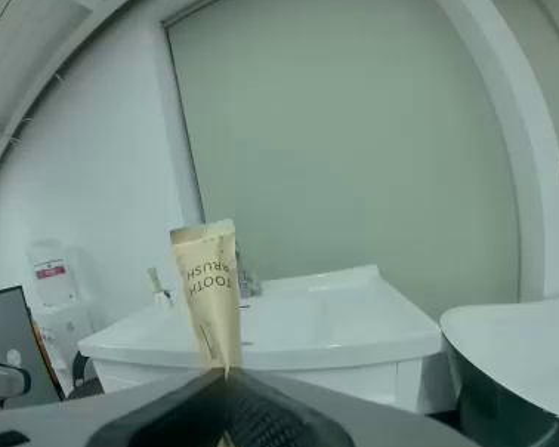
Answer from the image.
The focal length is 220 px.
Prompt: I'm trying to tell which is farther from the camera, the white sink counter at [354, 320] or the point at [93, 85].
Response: point at [93, 85]

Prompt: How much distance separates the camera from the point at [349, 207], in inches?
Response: 39.2

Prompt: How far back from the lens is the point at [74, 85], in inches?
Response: 42.7

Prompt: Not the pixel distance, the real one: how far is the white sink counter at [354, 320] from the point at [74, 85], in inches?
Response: 83.6

